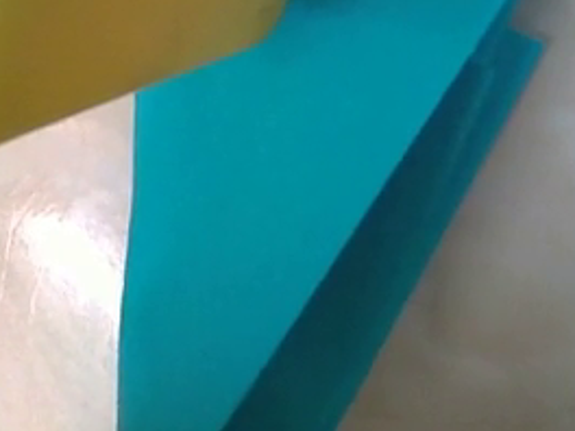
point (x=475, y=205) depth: 84 mm
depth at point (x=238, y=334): 90 mm
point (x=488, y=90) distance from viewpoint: 82 mm
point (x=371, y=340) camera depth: 88 mm
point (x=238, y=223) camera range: 89 mm
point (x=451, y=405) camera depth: 87 mm
